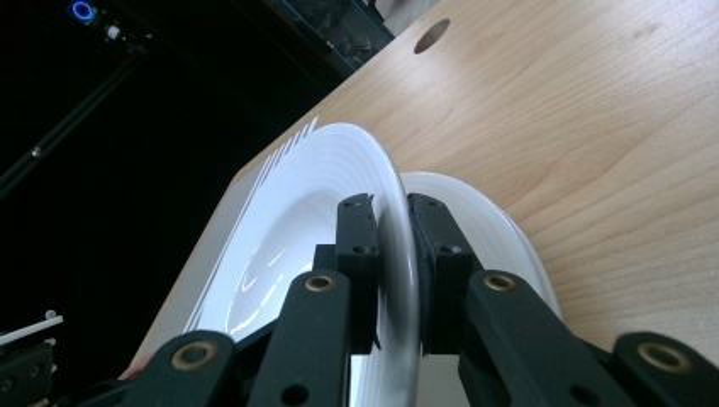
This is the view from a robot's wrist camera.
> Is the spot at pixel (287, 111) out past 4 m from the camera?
no
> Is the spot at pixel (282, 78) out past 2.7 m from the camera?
no
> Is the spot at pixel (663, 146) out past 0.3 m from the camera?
no
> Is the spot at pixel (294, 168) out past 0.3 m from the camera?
no
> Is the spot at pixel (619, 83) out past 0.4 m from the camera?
no
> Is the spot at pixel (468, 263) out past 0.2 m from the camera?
no
